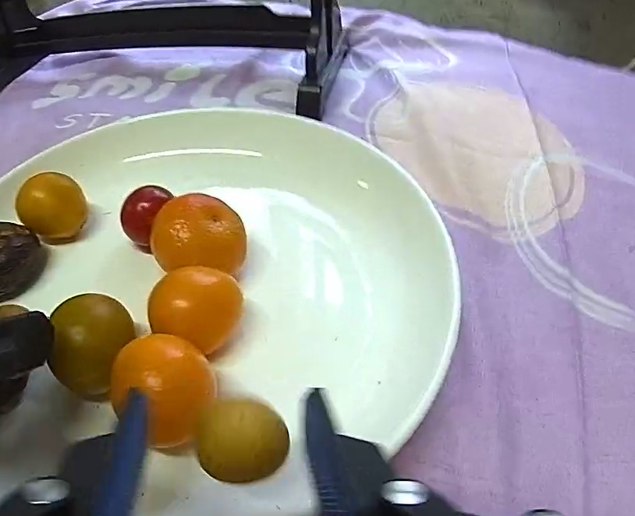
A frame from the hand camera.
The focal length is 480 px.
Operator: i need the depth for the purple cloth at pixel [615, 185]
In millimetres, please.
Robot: It's 282 mm away.
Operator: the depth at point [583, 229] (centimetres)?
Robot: Close to 25.4 cm.
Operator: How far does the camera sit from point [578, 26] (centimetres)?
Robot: Around 80.9 cm.
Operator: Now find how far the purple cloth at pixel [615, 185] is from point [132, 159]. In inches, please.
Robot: 12.5 in or so.
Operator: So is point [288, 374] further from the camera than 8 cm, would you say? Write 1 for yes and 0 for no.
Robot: 1
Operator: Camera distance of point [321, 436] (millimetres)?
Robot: Somewhere near 100 mm.
